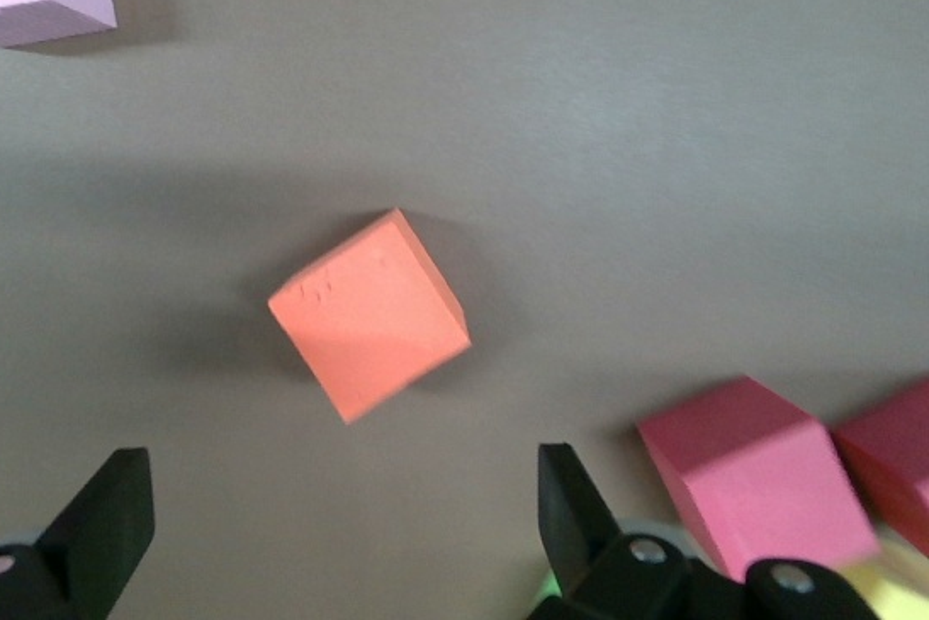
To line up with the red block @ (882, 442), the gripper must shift right.
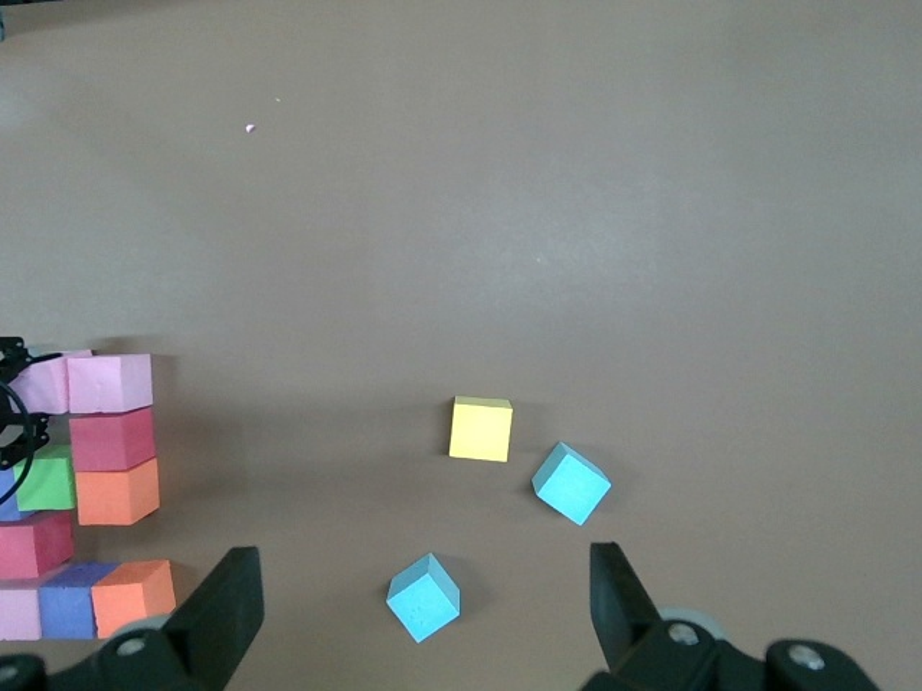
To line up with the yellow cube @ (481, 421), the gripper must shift right.
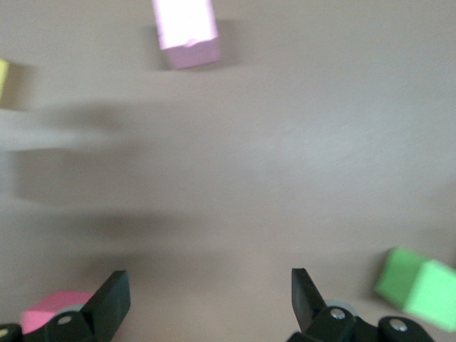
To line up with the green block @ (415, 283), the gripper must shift right.
